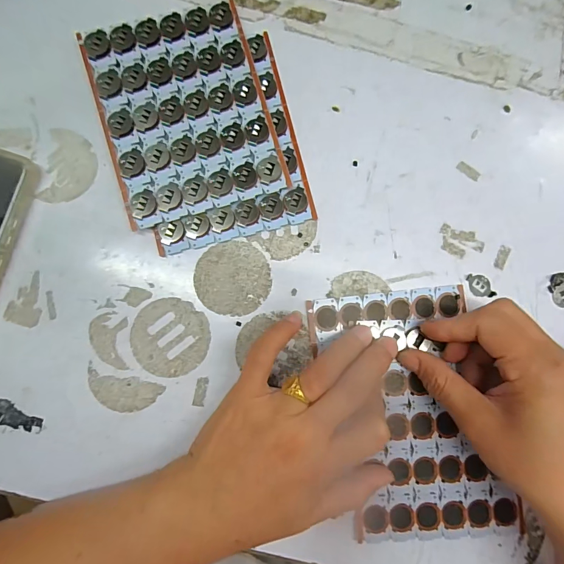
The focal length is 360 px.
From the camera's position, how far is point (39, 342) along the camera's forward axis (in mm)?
250

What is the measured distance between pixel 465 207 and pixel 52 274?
306mm

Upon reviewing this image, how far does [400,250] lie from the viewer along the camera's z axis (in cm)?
26.9

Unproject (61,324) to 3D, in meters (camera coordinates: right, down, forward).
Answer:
(-0.154, 0.030, 0.253)

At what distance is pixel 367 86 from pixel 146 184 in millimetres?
184

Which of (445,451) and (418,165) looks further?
(418,165)

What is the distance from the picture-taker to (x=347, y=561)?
23.9 cm

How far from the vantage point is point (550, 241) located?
0.274 meters

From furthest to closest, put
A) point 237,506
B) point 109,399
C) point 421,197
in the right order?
point 421,197
point 109,399
point 237,506

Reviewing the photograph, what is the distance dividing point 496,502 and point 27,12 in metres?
0.495

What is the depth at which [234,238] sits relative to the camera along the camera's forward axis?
264mm

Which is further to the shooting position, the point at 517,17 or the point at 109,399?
the point at 517,17

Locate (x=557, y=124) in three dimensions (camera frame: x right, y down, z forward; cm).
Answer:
(21.9, -12.5, 28.7)

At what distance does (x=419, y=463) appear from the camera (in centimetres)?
24.9

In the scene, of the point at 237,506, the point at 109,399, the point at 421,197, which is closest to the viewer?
the point at 237,506

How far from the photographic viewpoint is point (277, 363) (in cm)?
25.7

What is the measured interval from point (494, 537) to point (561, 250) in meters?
0.215

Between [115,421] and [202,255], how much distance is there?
128mm

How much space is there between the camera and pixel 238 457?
0.206m

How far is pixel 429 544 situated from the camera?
0.243m

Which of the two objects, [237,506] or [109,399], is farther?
[109,399]

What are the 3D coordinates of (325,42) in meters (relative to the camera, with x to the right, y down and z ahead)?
(0.034, -0.188, 0.286)

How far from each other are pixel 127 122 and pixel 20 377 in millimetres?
192
